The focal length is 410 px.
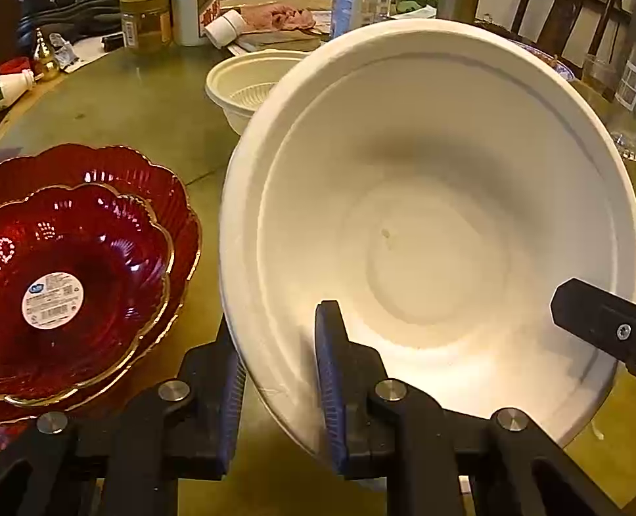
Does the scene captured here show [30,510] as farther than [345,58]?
No

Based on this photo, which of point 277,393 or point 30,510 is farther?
point 277,393

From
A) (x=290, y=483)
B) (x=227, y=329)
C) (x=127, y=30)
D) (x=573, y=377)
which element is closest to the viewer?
(x=227, y=329)

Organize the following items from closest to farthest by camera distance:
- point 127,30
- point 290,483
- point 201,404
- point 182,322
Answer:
point 201,404
point 290,483
point 182,322
point 127,30

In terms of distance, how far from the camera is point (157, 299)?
0.198 m

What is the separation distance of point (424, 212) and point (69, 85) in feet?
1.605

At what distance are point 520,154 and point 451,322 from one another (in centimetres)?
7.3

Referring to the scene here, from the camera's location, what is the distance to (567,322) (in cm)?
12.9

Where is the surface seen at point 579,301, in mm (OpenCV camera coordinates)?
(96, 19, 126)

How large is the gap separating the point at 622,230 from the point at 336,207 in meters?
0.113

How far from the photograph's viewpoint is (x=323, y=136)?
0.418 ft

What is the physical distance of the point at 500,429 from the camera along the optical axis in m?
0.071

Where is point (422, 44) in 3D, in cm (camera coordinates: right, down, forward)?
(3.7, -7.1, 12.1)

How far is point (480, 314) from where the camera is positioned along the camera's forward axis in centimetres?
15.7

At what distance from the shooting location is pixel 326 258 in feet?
0.461

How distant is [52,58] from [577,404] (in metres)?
0.701

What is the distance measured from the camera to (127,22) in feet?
1.440

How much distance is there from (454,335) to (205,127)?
1.147 feet

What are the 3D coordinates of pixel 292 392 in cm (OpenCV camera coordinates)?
(-0.6, 3.4, 9.9)

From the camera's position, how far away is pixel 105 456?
65 mm

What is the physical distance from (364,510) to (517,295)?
0.142 m

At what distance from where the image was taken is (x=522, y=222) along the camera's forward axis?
157mm

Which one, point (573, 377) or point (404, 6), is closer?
point (573, 377)
